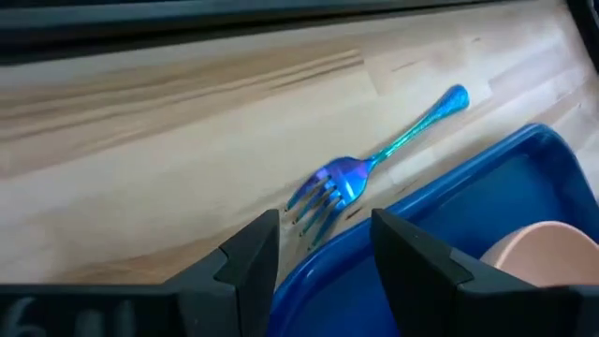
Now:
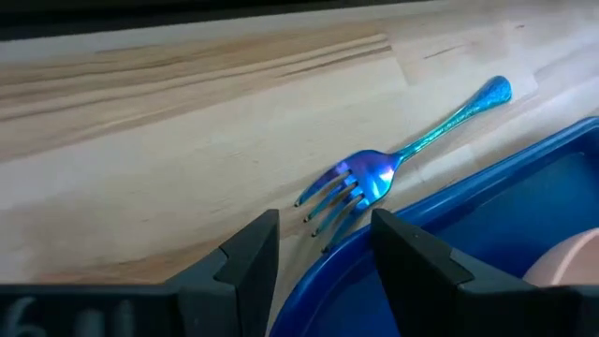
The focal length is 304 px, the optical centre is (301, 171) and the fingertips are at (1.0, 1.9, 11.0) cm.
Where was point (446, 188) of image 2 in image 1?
[418, 189]
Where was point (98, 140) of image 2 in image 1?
[109, 151]
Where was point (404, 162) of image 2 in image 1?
[376, 166]
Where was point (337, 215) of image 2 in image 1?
[319, 216]
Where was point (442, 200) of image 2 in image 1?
[414, 201]
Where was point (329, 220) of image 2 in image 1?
[313, 221]
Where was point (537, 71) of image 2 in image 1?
[491, 80]
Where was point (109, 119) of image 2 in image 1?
[118, 132]
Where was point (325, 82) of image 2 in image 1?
[306, 95]
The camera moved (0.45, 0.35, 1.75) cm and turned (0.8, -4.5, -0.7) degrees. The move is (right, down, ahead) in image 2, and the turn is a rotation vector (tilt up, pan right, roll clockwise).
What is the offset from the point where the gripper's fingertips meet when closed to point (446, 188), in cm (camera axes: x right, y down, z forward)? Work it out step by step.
In image 1: (418, 189)
Lens distortion: small
With the camera's turn undone = (418, 189) rotated by (-0.8, 4.5, 0.7) degrees = (446, 196)
Disparity in y = 196 − 188 = 8 px, too small to triangulate
Depth by eye ≈ 14.0 cm
Right of the camera = (x − centre x) × depth / focal length = (446 − 301) × 14.0 / 304 = 6.7 cm
Down from the camera = (y − centre y) × depth / focal length = (188 − 171) × 14.0 / 304 = 0.8 cm
Offset = (right, down, depth) − fingertips = (6.7, 0.8, 14.0) − (1.0, 1.9, 11.0) = (5.7, -1.1, 3.0) cm
Would the fingertips close on that exact spot? no
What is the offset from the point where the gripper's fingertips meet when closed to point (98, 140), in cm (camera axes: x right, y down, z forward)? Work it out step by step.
In image 1: (109, 151)
Lens distortion: small
With the camera's turn undone = (109, 151) rotated by (-0.8, 4.5, 0.7) degrees = (141, 154)
Disparity in x = 141 − 98 = 43 px
Pixels from centre = 141 − 301 = -160 px
Depth = (focal length × move right − pixels from centre × move ahead) / disparity = (304 × 0.45 − (-160) × 1.75) / 43 = (136.8 − (-280)) / 43 = 416.8 / 43 = 9.7 cm
Right of the camera = (x − centre x) × depth / focal length = (98 − 301) × 9.7 / 304 = -6.5 cm
Down from the camera = (y − centre y) × depth / focal length = (140 − 171) × 9.7 / 304 = -1.0 cm
Offset = (right, down, depth) − fingertips = (-6.5, -1.0, 9.7) − (1.0, 1.9, 11.0) = (-7.5, -2.9, -1.3) cm
Would the fingertips close on that exact spot? no
